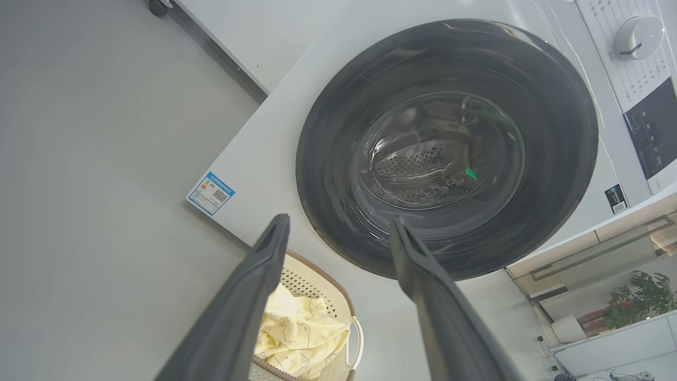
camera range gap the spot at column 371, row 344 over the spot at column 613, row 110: 38.2 cm
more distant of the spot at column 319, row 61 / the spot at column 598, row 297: the spot at column 598, row 297
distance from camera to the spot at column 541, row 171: 41.8 cm
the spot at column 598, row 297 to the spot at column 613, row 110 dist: 454.7 cm
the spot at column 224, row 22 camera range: 87.0 cm
